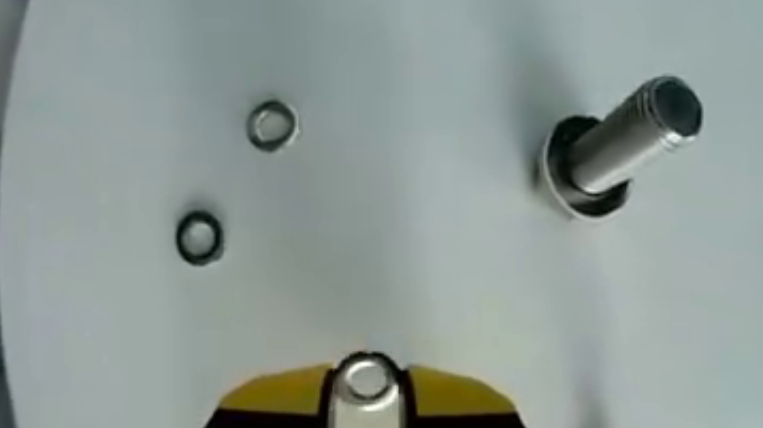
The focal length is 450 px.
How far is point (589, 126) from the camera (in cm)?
13.5
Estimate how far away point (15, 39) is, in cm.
18.4
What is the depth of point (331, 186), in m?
0.150
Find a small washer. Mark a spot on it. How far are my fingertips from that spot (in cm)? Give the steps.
Where the fingertips would meet: pixel (361, 381), depth ≈ 12.5 cm
Small washer: pixel (197, 222), depth ≈ 14.9 cm
Forward = object depth − fingertip depth = 14.9 − 12.5 = 2.4 cm
Right of the fingertips ≈ -5.6 cm
Down from the fingertips ≈ -4.5 cm
Total distance = √(forward² + right² + down²) = √(2.4² + (-5.6)² + (-4.5)²) = 7.6 cm
